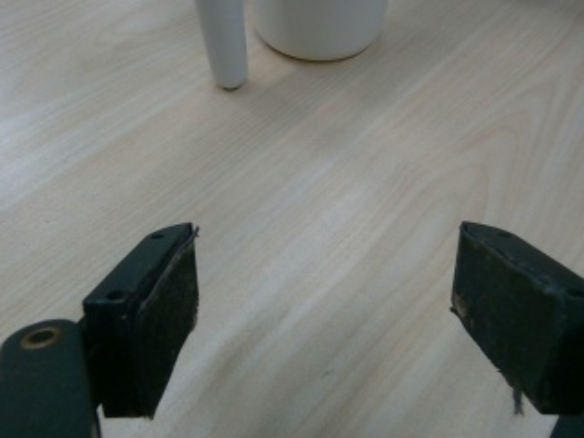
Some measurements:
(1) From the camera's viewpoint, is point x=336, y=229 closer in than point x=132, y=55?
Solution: yep
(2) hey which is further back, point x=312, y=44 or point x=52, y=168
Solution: point x=312, y=44
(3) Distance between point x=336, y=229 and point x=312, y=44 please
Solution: about 10.0 cm
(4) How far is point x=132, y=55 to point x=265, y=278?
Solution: about 14.8 cm
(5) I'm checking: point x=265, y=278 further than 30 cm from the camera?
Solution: nope
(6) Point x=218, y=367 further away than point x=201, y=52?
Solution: nope
